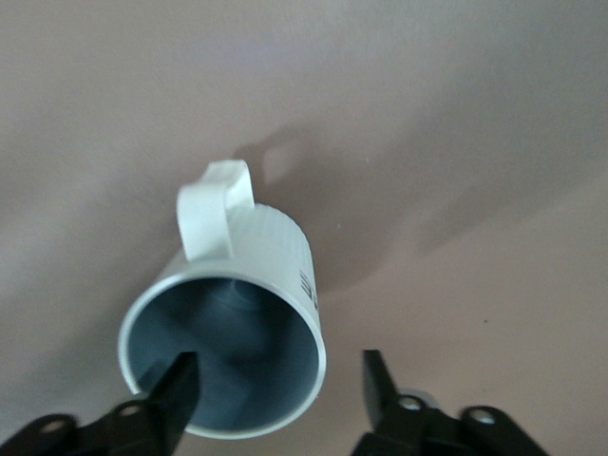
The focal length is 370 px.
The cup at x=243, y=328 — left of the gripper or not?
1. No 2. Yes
2. Yes
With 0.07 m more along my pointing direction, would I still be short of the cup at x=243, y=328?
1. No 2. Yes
1. No
